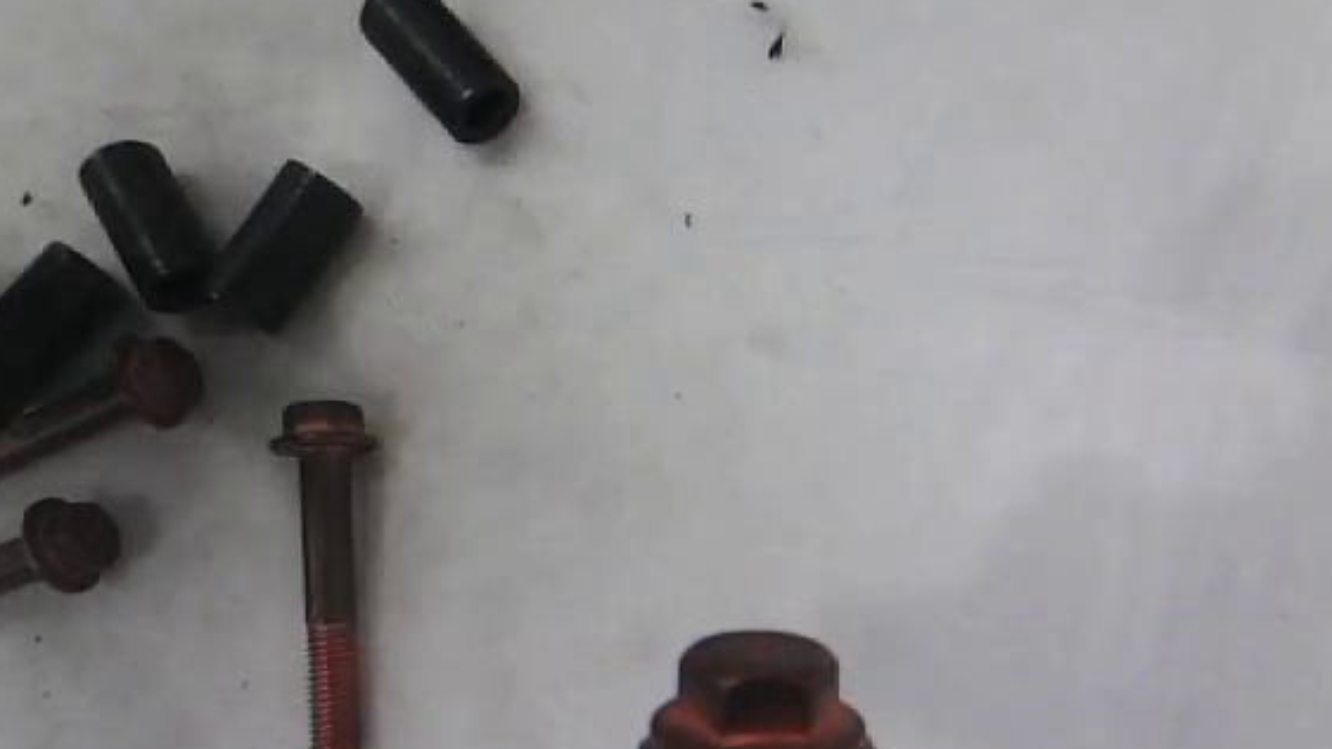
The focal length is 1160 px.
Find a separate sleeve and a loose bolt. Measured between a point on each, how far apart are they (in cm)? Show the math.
Separate sleeve: at (439, 58), depth ≈ 23.9 cm
Loose bolt: at (333, 579), depth ≈ 22.8 cm
Offset across the image ≈ 10.7 cm
Depth offset = 23.9 − 22.8 = 1.1 cm
Total distance = √(offset across the image² + depth offset²) = √(10.7² + 1.1²) = 10.8 cm
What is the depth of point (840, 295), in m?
0.23
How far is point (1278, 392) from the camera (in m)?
0.22
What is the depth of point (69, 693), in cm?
23.5
